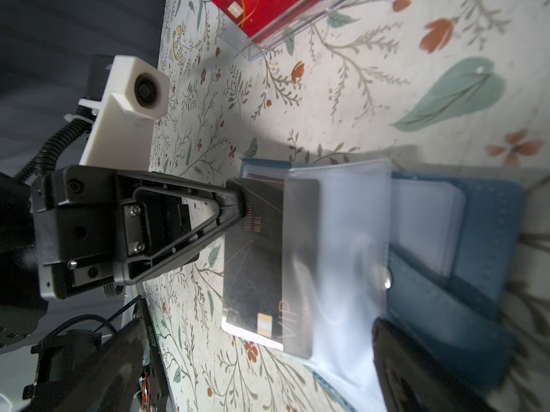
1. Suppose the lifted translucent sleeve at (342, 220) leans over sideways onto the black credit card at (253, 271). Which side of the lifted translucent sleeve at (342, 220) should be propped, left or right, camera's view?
Left.
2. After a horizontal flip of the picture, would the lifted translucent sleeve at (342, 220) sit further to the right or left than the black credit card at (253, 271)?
Left.
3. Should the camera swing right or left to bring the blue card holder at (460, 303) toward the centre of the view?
Right.
